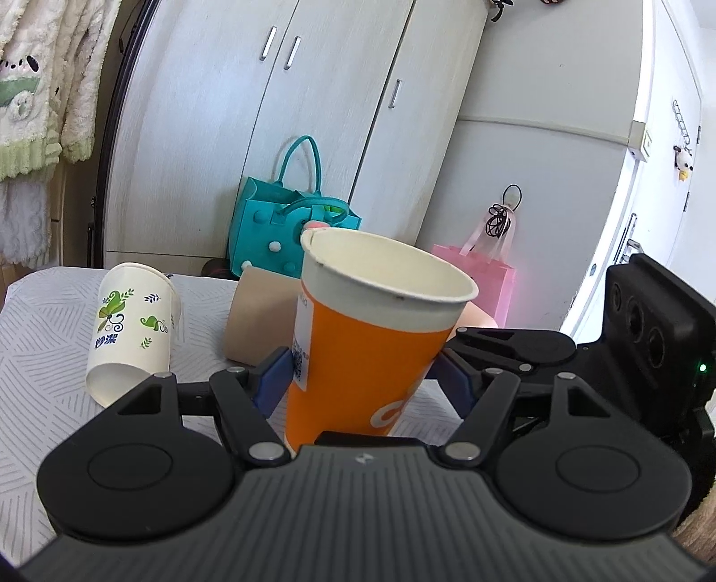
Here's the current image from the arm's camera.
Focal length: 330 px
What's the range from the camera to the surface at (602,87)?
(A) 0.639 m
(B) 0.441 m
(A)
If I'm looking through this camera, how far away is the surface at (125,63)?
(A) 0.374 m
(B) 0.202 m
(A)
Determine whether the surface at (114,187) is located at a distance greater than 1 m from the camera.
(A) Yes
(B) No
(B)
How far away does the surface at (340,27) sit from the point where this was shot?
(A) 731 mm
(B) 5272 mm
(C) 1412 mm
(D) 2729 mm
(A)
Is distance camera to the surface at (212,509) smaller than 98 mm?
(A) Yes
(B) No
(A)
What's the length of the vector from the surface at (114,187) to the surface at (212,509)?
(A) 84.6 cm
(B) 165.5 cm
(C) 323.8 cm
(A)
